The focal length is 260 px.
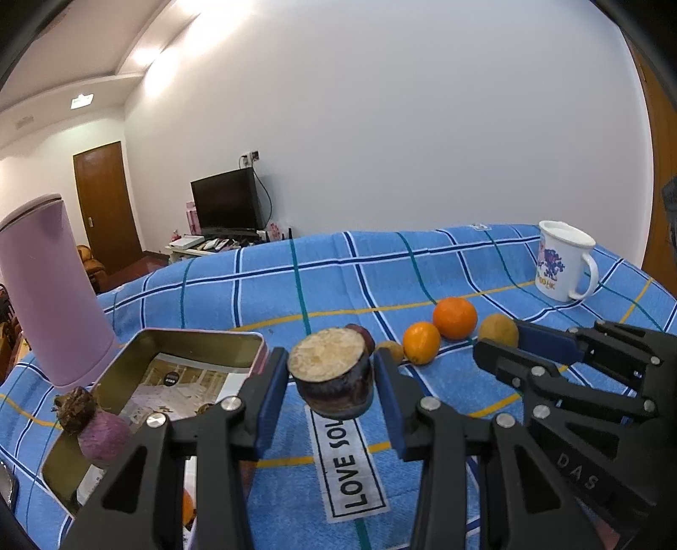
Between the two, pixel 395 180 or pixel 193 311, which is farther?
pixel 395 180

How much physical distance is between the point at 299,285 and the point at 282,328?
0.064m

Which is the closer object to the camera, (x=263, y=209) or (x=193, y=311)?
(x=193, y=311)

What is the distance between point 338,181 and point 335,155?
0.157 meters

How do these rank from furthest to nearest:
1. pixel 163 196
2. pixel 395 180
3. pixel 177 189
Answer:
pixel 163 196
pixel 177 189
pixel 395 180

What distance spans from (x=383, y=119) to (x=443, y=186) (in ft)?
1.513

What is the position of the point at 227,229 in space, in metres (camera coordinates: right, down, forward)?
(-0.798, -0.454, 1.831)

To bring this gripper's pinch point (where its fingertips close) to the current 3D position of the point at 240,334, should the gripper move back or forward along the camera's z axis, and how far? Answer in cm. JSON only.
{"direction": "forward", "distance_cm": 7.0}

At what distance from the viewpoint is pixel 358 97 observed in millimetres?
1087

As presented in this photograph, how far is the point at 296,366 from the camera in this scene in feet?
0.359

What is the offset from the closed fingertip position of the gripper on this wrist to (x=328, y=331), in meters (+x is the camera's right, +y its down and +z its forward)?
(-0.001, -0.015, -0.010)

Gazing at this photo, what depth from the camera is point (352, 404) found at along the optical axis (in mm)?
105

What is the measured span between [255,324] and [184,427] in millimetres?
211

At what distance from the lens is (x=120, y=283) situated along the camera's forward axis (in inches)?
102.37

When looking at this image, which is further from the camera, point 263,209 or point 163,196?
point 163,196

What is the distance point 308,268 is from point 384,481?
0.254 m

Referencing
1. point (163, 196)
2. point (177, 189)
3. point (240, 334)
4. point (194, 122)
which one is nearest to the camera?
point (240, 334)

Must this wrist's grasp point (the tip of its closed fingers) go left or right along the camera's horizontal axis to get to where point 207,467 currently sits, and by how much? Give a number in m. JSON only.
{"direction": "left", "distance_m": 0.031}

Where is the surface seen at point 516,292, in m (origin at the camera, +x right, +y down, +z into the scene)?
(0.257, 0.004, 0.294)

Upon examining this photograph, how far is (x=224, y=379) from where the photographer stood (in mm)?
213

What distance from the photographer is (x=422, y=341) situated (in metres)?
0.210

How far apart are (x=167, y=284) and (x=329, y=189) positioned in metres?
1.272

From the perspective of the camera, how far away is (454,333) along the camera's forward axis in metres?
0.228

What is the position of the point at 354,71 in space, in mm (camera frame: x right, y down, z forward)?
(125, -1161, 1010)

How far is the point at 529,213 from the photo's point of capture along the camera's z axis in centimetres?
92.1

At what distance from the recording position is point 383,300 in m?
0.299

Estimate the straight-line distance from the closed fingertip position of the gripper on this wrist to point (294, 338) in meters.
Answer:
0.133
